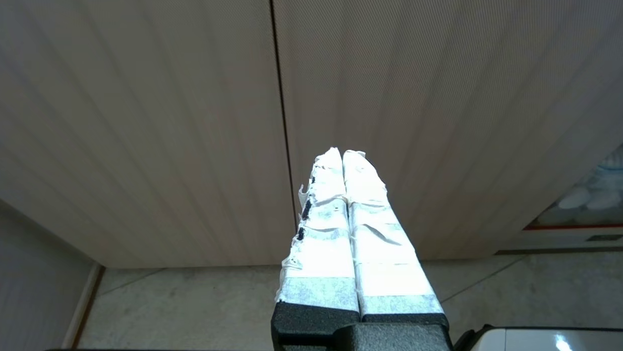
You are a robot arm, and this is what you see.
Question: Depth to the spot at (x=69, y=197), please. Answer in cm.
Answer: 45.2 cm

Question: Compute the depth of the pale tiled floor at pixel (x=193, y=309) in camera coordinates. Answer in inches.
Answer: 26.6 in

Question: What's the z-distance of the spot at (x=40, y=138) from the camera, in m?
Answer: 0.355 m

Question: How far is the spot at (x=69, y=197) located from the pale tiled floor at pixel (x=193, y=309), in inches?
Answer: 13.6 in

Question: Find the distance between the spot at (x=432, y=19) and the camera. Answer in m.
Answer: 0.258 m

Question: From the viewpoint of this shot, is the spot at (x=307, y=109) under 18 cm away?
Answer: no

